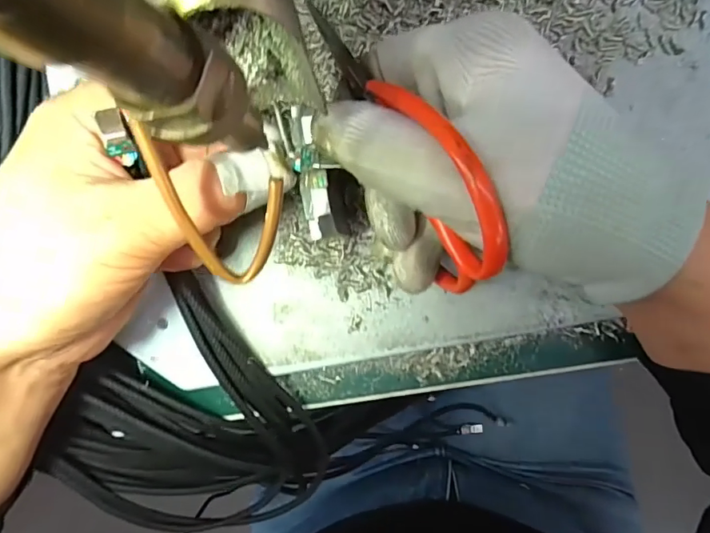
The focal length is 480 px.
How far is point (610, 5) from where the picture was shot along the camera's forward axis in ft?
0.647

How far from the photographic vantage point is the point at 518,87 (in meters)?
0.133

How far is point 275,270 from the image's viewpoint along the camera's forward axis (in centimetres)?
22.2

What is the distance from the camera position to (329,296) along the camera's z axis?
0.219m

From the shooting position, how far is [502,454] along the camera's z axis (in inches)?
16.34

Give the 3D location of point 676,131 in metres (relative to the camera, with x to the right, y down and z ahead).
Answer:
(0.142, -0.060, 0.194)

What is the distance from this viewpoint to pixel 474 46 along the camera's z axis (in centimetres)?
14.1

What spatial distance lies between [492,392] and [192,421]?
26.5 cm

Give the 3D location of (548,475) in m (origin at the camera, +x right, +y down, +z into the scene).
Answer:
(0.165, 0.179, 0.388)

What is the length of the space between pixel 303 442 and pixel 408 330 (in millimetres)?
82

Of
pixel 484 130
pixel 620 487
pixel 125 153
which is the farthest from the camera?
pixel 620 487

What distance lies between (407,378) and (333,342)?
0.041 m

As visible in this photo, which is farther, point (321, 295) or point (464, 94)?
point (321, 295)

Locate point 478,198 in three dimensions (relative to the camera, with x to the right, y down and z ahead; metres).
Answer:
(0.035, -0.019, 0.130)

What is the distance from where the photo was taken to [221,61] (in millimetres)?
82

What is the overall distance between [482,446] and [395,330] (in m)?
0.271

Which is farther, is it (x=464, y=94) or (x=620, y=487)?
(x=620, y=487)

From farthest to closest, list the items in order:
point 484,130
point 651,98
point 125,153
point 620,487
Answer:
point 620,487 → point 651,98 → point 125,153 → point 484,130

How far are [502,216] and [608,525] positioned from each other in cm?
38.0

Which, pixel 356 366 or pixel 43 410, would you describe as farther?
pixel 356 366

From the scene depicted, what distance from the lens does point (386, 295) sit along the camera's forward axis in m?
0.215

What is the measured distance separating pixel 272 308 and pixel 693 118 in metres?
0.207

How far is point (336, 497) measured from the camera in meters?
0.412
